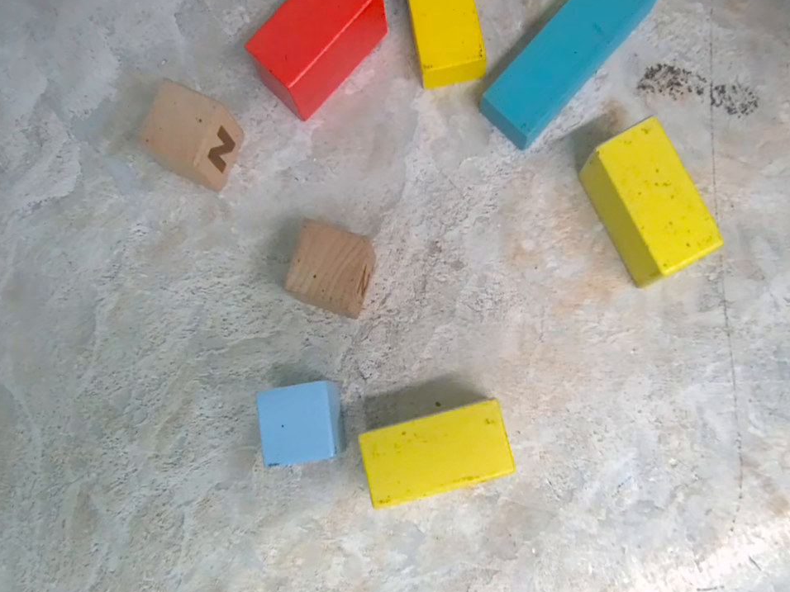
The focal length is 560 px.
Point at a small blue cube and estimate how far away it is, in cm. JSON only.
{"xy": [297, 412], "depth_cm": 22.3}
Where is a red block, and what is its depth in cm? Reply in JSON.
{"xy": [325, 27], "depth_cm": 23.7}
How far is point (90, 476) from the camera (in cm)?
25.2
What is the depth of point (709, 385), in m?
0.250
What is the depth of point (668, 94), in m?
0.261
